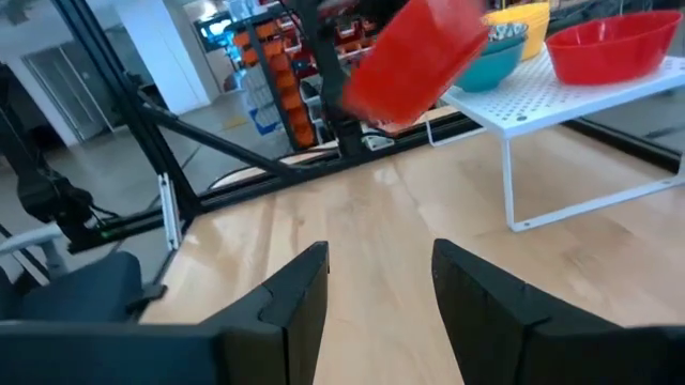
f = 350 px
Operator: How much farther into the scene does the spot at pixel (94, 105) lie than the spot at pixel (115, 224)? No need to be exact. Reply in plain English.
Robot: Around 4045 millimeters, I think.
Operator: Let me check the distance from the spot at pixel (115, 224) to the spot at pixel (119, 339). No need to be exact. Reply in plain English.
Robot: approx 864 millimeters
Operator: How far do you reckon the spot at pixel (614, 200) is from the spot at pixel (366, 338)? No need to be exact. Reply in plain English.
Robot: 335 millimeters or so.
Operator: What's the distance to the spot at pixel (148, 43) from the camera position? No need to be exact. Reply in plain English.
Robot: About 4603 millimeters.
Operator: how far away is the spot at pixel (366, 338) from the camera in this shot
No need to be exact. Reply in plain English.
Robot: About 345 millimeters from the camera.
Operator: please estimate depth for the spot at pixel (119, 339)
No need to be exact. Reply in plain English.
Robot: 35 millimeters from the camera.
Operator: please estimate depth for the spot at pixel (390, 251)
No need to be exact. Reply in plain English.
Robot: Close to 448 millimeters.
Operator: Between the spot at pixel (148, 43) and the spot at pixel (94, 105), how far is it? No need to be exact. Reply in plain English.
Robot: 1180 millimeters or so.
